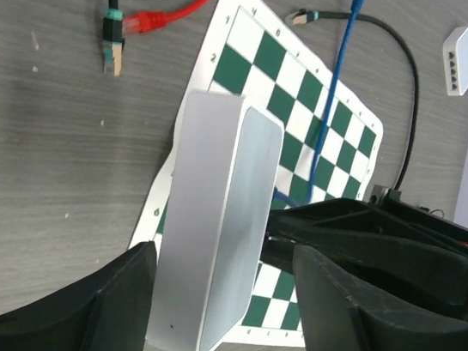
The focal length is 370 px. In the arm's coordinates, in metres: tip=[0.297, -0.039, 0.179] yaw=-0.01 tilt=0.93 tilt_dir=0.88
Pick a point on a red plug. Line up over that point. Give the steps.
Red plug: pixel (145, 21)
Where the gripper would land: (222, 247)
Gap right in the image ≈ 0.055 m, ignoring height (the point only appears left of the landing spot because of the viewpoint)
Gap up in the image ≈ 0.126 m
Image right, in the arm's axes = (cos(yaw), sin(yaw)) = (cos(-0.01), sin(-0.01)) = (1.000, -0.010)
Image up, in the arm's axes = (-sin(yaw), cos(yaw)) = (0.010, 1.000)
Move = gap right · image right + gap up · image up = 0.055 · (1.000, -0.010) + 0.126 · (0.010, 1.000) = (0.056, 0.125) m
New position = tip + move = (0.297, -0.039) + (0.056, 0.125) = (0.353, 0.086) m
Distance to move = √(0.056² + 0.125²) = 0.137 m
Lined up before moving (within 0.02 m)? 0.137 ≥ 0.02, so no
